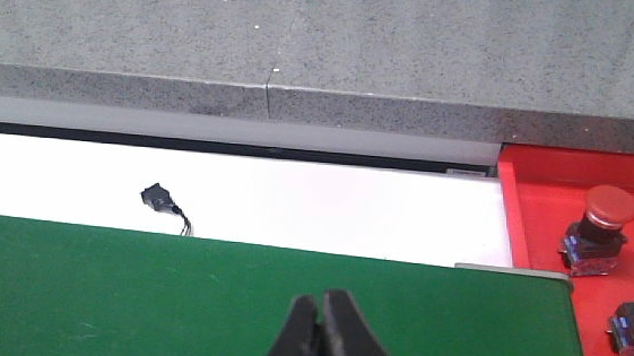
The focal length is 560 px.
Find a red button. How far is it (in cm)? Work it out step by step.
Location: (611, 208)
Edges: (612, 185), (612, 228)
Size in the image = 228 - 185 = 43 px
Actual size: about 3.4 cm
Depth = focal length * actual size / size in the image = 560 * 3.4 / 43 = 44.3 cm
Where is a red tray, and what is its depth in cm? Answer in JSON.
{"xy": [547, 181], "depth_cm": 54.2}
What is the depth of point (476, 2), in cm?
63.6
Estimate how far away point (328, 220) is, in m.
0.52
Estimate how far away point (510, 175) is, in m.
0.52
